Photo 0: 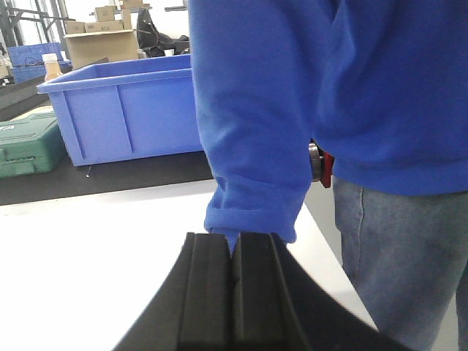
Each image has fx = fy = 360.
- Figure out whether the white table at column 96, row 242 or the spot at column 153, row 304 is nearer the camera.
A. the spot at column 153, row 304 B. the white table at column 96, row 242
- A
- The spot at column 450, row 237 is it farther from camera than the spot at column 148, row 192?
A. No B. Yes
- A
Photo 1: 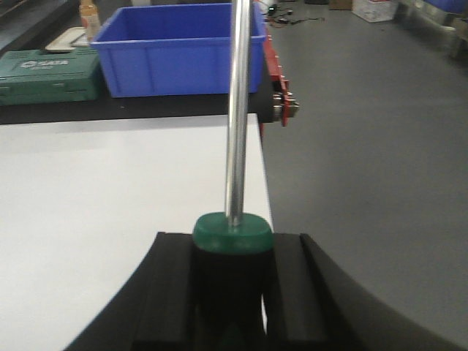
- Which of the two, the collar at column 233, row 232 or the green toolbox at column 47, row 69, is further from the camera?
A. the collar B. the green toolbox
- B
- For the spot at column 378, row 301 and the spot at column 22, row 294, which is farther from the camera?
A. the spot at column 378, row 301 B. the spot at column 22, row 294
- B
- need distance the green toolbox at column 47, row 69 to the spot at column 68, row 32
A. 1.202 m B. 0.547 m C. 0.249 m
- B
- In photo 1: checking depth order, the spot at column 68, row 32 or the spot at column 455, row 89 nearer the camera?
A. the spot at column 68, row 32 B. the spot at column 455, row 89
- A
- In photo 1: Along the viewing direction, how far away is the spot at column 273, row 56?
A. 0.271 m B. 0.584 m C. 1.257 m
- C
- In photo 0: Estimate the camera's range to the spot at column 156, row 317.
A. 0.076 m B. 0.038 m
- A
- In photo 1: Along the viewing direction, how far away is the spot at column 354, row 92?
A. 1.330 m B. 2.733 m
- B
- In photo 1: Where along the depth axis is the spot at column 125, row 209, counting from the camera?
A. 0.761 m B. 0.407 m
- A
